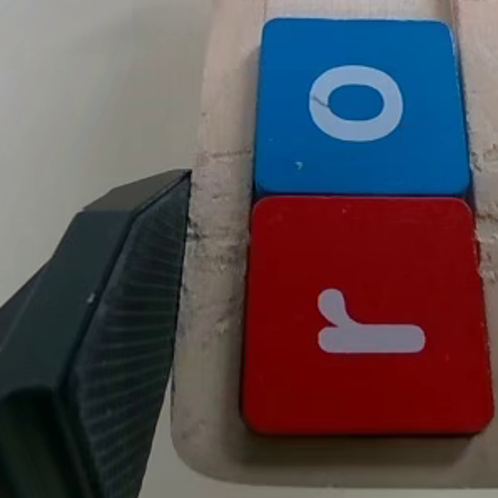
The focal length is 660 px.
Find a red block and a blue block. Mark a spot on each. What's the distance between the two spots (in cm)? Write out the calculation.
Red block: at (366, 318), depth ≈ 8.3 cm
Blue block: at (358, 96), depth ≈ 10.0 cm
Difference across the image ≈ 3.0 cm
Depth difference = 10.0 - 8.3 = 1.7 cm
Straight-line distance = √(difference across the image² + depth difference²) = √(3.0² + 1.7²) = 3.4 cm
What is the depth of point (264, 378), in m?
0.080
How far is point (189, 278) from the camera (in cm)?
9.0
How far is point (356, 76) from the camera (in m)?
0.102
